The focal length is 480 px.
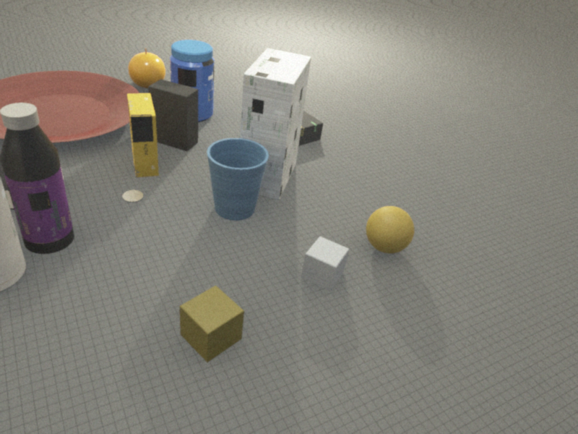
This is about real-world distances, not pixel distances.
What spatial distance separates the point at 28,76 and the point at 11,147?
0.440 metres

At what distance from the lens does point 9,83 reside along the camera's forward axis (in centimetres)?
78.9

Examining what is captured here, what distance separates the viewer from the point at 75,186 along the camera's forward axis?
2.042ft

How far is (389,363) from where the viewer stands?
0.460 meters

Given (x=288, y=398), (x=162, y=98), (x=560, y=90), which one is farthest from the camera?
(x=560, y=90)

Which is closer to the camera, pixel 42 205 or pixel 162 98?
pixel 42 205

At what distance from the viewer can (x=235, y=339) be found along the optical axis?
45.3 cm

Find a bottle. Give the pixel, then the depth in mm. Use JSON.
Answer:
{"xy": [35, 181], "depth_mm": 468}

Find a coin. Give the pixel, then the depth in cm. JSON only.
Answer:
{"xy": [132, 196], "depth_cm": 61.7}

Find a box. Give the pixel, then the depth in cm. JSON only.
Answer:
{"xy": [275, 113], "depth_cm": 57.8}

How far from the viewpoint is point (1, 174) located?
1.859 feet

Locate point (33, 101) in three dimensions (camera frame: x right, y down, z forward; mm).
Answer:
(-413, -186, 783)

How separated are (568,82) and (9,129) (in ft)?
4.002

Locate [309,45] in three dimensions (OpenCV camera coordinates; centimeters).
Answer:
(5.0, -41.9, 118.3)

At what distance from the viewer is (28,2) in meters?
1.194

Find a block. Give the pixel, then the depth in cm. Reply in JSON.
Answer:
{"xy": [211, 322], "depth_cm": 42.2}

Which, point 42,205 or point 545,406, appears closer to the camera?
point 545,406

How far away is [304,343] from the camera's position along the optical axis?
0.468 metres

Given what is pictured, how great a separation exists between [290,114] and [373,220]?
16.0cm

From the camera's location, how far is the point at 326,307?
1.664ft

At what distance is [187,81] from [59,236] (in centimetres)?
33.7
